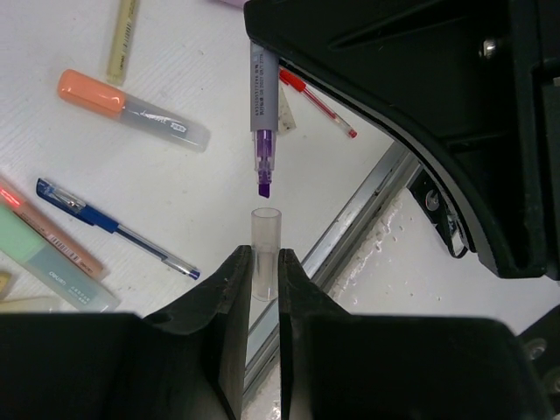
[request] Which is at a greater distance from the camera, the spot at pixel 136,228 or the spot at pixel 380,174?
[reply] spot at pixel 380,174
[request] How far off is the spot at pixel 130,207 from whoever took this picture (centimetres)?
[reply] 28.8
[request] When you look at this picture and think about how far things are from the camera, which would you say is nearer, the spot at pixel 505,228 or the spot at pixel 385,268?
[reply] spot at pixel 505,228
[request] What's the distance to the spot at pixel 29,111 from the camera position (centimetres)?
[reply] 25.0
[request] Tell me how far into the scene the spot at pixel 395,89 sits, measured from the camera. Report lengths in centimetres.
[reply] 10.4
